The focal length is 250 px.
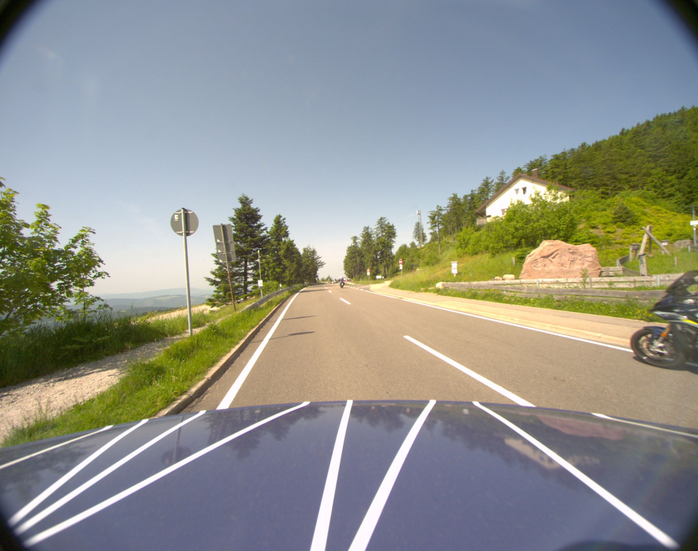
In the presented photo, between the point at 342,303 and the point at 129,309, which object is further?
the point at 342,303

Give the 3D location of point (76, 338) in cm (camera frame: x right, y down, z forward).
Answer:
(-657, 146, 589)

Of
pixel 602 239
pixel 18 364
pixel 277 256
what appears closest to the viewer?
pixel 18 364

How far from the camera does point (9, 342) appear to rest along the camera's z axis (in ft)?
18.0

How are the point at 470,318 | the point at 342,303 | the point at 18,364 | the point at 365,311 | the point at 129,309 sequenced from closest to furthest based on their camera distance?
the point at 18,364
the point at 129,309
the point at 470,318
the point at 365,311
the point at 342,303

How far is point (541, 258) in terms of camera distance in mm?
14306

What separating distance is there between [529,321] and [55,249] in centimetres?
1295

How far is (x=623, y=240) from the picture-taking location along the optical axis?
871 inches

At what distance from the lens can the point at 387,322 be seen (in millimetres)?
8592

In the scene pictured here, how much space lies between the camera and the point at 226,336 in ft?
20.2

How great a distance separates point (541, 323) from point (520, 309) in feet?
8.27

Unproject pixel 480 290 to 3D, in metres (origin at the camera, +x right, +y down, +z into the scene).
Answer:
(7.14, 0.68, 13.43)

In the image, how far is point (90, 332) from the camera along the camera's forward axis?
6.12 metres

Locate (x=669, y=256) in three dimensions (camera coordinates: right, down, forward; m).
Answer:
(22.93, -1.58, 17.59)

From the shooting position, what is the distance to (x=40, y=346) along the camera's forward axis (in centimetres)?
520

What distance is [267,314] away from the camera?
1067 cm

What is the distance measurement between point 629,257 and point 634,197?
91.7 ft

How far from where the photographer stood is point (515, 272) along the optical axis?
16.2 metres

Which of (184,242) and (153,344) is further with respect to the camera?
(153,344)

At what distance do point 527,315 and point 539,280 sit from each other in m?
8.08

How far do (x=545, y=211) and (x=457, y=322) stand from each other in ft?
55.2

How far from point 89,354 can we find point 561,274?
20.1 metres

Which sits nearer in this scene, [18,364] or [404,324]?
[18,364]
